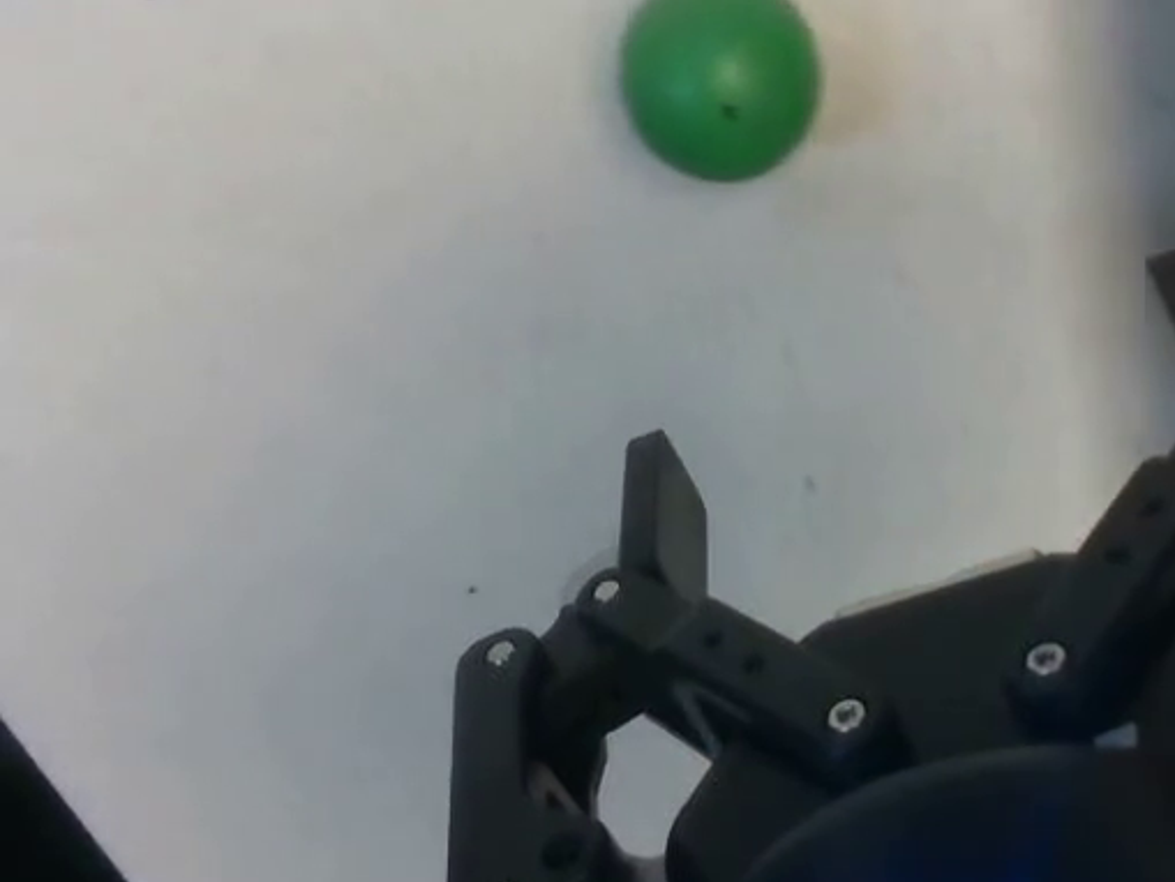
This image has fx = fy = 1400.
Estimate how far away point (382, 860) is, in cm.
52.9
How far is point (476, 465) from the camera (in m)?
0.409
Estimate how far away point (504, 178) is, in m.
0.352
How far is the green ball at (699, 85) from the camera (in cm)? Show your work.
True size: about 4.2 cm
Edges: (622, 85), (818, 85)
Size in pixels = 818 - 622 = 196 px
Distance = focal length * true size / size in pixels = 1400 * 4.2 / 196 = 30.0 cm
